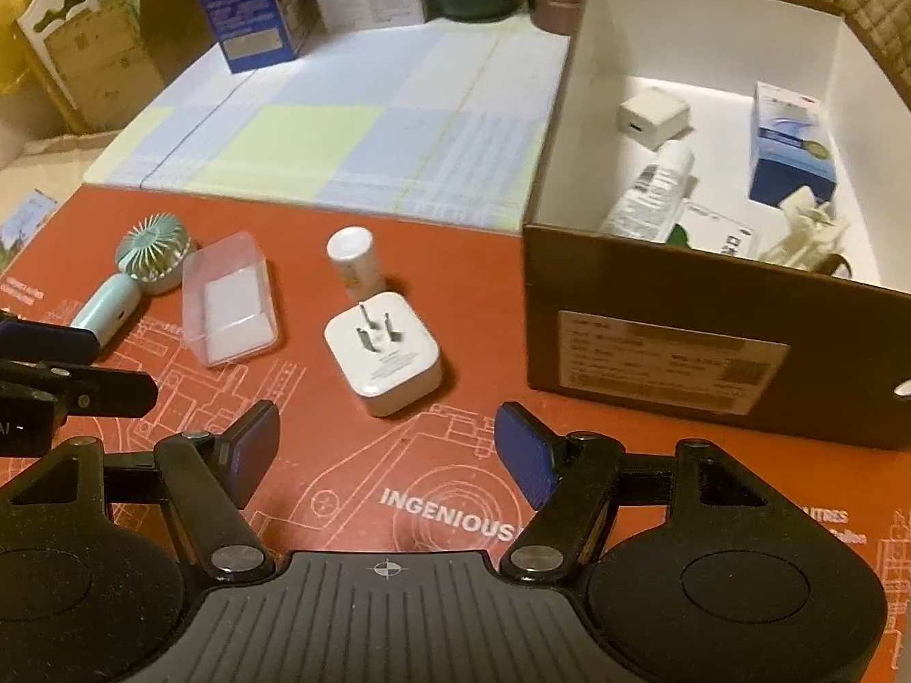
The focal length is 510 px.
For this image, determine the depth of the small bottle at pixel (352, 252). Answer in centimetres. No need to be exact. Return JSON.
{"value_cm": 29}

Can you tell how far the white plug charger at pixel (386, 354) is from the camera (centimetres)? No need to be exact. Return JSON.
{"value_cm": 26}

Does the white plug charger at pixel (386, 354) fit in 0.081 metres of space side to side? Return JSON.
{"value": true}

